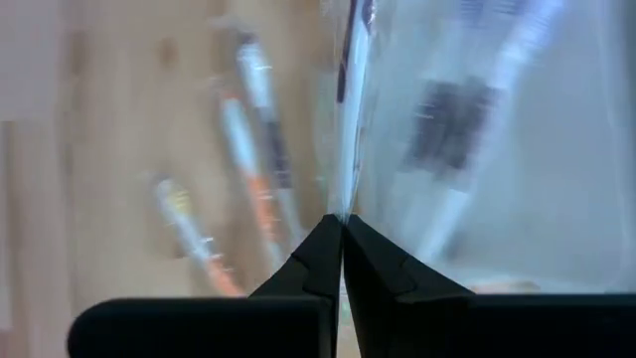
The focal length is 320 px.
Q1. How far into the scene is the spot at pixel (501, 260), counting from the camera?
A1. Approximately 22.2 centimetres.

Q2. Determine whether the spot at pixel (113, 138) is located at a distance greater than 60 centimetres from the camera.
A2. No.

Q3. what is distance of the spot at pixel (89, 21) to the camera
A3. I'd estimate 24.0 centimetres.

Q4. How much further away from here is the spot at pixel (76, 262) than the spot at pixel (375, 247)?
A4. The spot at pixel (76, 262) is farther by 15.8 centimetres.

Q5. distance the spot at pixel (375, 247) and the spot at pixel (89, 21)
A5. That's roughly 27.9 centimetres.

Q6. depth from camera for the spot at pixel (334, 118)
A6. Roughly 23.8 centimetres.

